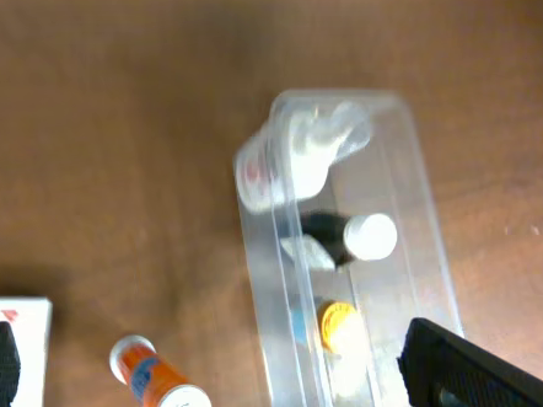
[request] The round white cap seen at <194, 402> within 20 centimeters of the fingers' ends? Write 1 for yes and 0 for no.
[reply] 1
